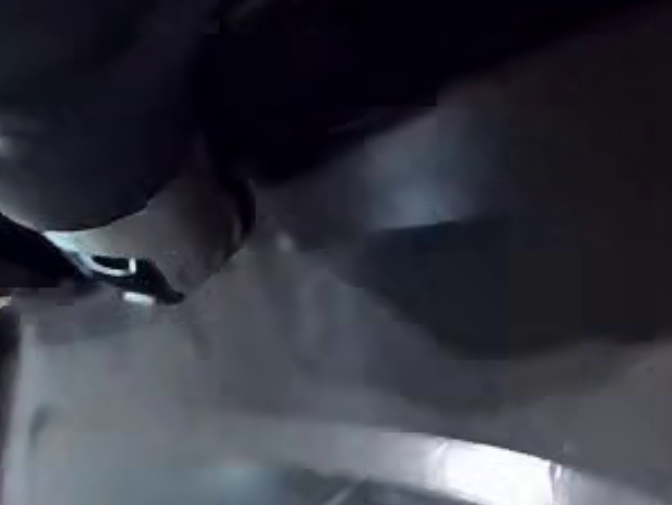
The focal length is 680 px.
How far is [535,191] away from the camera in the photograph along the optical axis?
8.5 cm

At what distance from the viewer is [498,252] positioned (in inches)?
3.46

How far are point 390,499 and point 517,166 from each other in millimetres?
45

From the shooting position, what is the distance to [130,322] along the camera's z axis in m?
0.13

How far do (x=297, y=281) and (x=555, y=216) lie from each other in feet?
0.13

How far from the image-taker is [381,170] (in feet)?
0.32

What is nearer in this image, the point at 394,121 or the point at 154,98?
the point at 154,98

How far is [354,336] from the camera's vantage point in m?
0.10

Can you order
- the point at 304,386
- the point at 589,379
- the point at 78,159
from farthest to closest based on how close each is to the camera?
the point at 304,386 > the point at 589,379 > the point at 78,159

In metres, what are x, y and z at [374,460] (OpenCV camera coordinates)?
(0.004, 0.027, 0.096)

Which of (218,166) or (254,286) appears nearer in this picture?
(218,166)

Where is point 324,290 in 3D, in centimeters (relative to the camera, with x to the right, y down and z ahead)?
(-0.2, 0.5, 10.2)

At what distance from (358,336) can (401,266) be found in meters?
0.01

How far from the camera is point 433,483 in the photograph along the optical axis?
0.299 feet

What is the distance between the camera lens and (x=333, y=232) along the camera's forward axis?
101mm

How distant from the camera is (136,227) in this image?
0.08m

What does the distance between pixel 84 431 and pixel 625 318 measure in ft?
0.32

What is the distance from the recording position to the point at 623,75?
80mm

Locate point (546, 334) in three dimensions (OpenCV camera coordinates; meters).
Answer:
(0.023, 0.009, 0.084)

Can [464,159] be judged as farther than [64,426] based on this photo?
No

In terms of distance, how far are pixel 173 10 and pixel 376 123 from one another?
0.04 metres

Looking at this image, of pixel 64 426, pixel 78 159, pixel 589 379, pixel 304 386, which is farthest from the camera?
pixel 64 426

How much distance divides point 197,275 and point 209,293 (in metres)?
0.03
